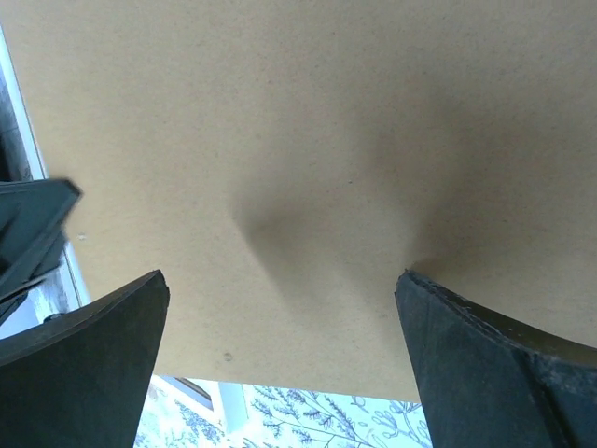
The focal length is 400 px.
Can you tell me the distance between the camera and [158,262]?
216 millimetres

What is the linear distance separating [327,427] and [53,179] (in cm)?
22.5

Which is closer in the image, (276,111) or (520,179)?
(520,179)

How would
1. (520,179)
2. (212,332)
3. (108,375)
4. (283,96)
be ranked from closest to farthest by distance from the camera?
(108,375) → (520,179) → (283,96) → (212,332)

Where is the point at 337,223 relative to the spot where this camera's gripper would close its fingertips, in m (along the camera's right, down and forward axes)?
(0.021, -0.020, 0.011)

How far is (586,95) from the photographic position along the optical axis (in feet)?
0.358

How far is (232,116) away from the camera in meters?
0.175

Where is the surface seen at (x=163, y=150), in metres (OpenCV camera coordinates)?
(-0.066, -0.036, 0.195)

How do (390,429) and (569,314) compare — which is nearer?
(569,314)

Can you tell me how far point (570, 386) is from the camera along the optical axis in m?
0.060

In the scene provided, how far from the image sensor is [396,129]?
0.451 ft

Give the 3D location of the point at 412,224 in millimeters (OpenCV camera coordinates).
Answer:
(40, 0, 142)

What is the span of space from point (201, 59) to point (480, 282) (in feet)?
0.469

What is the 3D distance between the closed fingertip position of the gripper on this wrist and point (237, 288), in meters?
0.053

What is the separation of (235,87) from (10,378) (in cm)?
13.8

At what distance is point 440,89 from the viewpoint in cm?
12.6

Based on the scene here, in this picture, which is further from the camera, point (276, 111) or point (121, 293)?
point (276, 111)

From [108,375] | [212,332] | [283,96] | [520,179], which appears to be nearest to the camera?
[108,375]

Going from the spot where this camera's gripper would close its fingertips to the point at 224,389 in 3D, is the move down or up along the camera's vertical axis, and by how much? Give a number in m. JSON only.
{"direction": "down", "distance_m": 0.106}

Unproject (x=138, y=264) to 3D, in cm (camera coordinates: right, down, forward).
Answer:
(-9.1, 2.3, 22.4)

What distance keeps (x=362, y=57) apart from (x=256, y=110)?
5.0 centimetres

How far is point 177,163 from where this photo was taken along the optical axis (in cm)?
19.3

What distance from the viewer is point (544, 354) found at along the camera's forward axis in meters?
0.070

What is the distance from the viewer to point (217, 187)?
0.610 ft

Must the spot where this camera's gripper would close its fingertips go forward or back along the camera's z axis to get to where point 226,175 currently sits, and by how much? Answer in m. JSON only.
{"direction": "forward", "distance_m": 0.034}

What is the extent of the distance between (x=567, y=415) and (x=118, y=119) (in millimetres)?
213

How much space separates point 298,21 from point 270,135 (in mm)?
44
